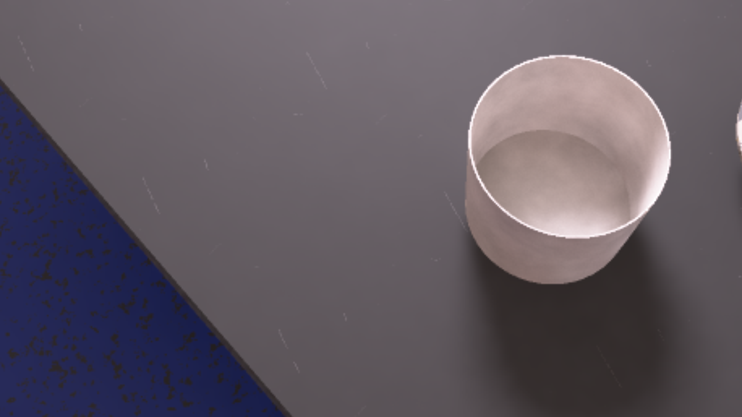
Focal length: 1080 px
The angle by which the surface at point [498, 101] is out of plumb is 3 deg.
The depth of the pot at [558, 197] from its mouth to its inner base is 11 cm.
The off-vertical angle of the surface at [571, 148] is 90 deg.
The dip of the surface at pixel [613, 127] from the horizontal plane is 87 deg.
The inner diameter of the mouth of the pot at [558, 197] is 14 cm.
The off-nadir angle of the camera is 23 deg.
